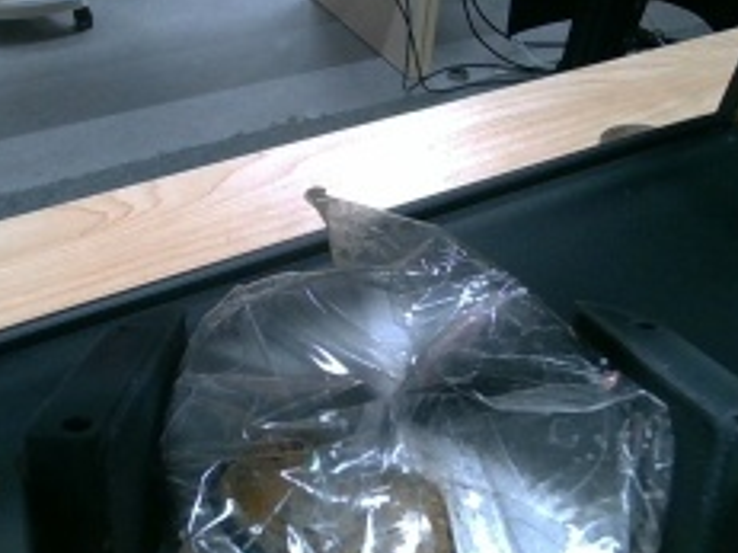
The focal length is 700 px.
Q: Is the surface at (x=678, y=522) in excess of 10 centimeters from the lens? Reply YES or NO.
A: NO
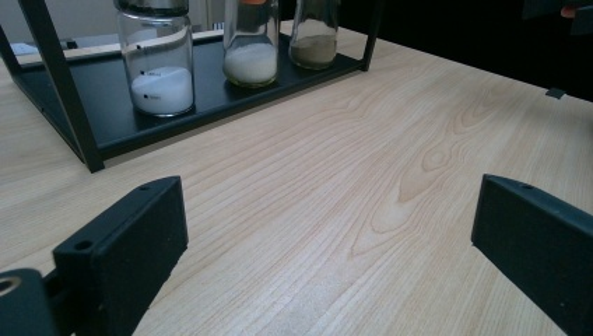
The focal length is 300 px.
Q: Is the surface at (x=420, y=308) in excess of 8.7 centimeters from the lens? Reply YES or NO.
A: YES
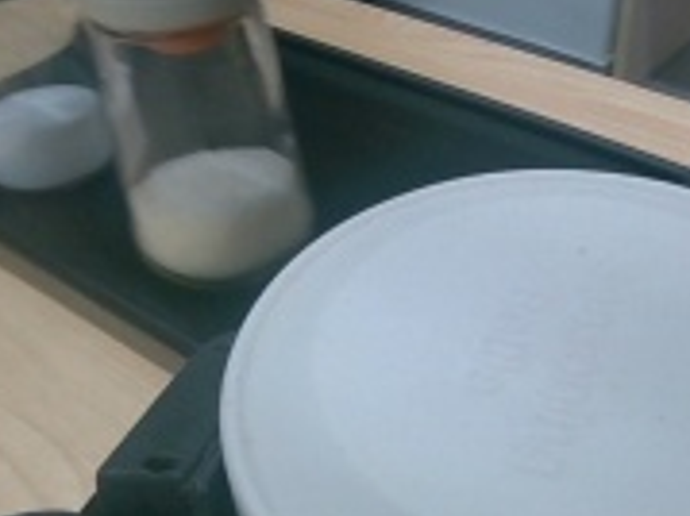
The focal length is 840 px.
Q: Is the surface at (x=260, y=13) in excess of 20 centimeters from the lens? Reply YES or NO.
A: YES
